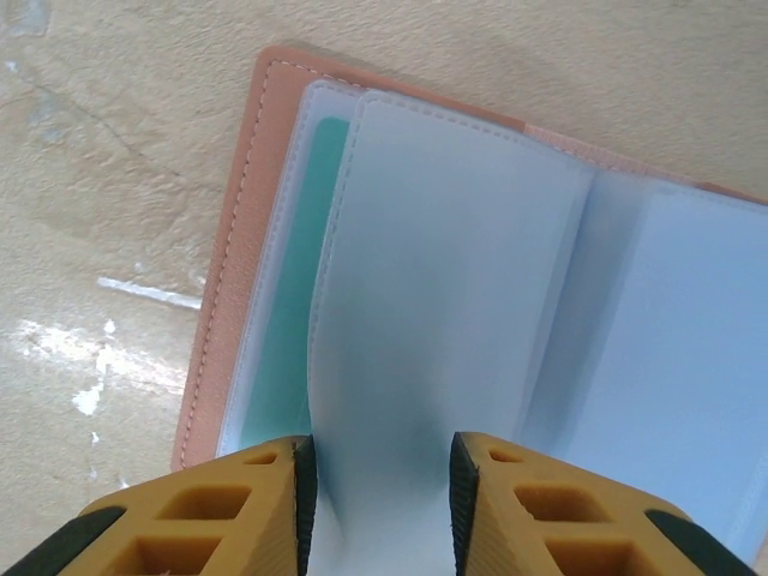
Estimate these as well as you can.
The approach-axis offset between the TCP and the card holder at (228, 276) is 3.0 centimeters.
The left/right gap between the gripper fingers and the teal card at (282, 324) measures 2.4 centimeters to the left.
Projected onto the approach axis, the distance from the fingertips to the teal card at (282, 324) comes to 2.5 centimeters.
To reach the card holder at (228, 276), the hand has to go left.
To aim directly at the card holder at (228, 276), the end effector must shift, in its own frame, up.
